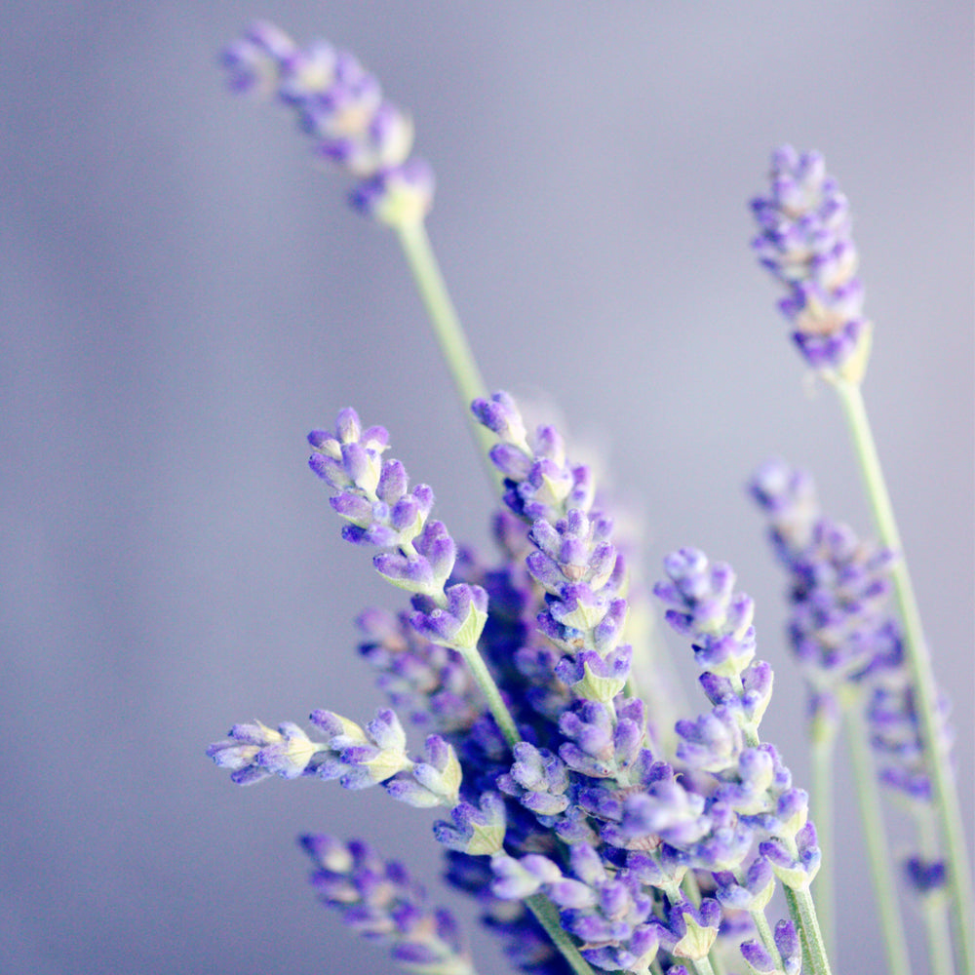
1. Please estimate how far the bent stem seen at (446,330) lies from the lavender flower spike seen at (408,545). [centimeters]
Somewhere around 4.2 cm.
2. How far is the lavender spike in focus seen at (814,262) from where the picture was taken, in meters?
I'd estimate 0.203 m.
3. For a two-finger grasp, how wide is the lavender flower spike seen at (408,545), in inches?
Probably around 0.4 in.
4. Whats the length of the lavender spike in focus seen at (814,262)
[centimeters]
About 3.3 cm.
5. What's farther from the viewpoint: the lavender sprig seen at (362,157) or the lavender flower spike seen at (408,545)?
The lavender sprig, by depth.
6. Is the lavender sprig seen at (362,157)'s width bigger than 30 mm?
no
